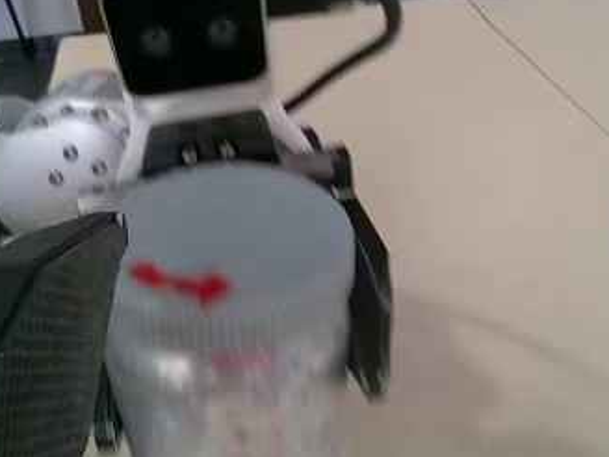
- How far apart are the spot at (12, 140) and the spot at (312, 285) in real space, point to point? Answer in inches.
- around 7.3 inches
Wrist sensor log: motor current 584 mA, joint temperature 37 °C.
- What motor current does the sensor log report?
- 584 mA.
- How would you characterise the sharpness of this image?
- Rather blurry.
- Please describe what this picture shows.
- A robotic gripper is close to a translucent container with a grey lid bearing a red mark, above a pale surface, with white dotted rounded objects at the left.
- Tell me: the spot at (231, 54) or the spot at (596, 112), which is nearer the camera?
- the spot at (231, 54)
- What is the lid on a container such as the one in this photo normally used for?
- It is used to close the container and keep its contents inside.
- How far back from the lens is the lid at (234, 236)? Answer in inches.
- around 5.4 inches
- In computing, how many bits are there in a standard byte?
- Eight bits.
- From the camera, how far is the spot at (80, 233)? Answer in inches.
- around 3.5 inches
